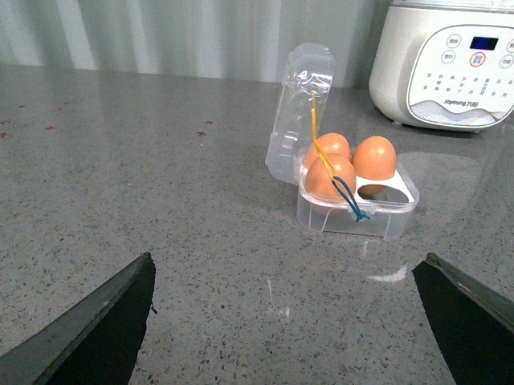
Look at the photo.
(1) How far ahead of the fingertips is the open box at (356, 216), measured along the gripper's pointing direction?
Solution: Roughly 0.124 metres.
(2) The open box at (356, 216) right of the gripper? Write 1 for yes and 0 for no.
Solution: 1
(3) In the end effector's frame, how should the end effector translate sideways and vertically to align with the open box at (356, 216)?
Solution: Right: 0.067 metres; down: 0.064 metres.
